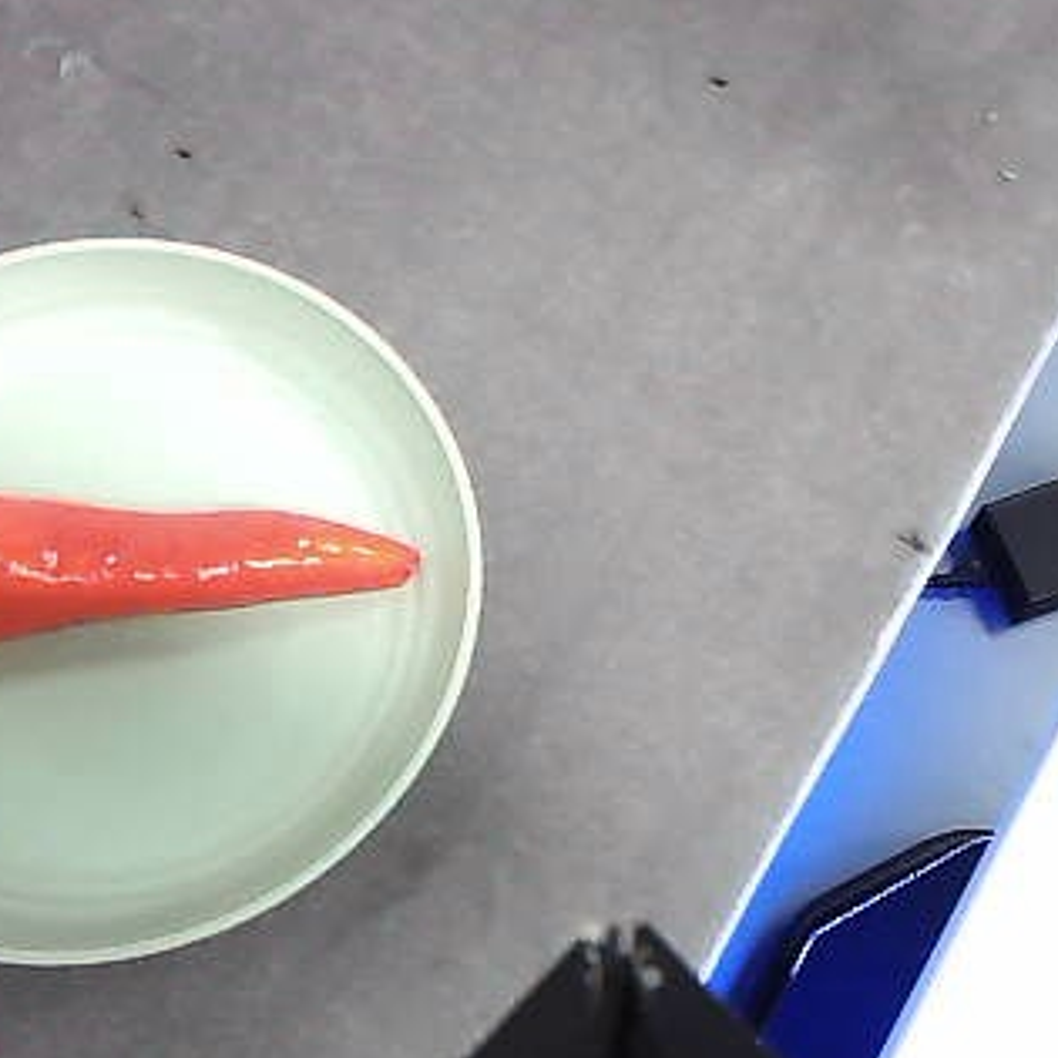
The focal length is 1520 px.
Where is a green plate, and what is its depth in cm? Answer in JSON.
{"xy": [92, 794], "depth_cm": 39.7}
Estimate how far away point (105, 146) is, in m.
0.462
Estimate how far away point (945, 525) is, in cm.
43.4
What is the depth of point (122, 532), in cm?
39.6
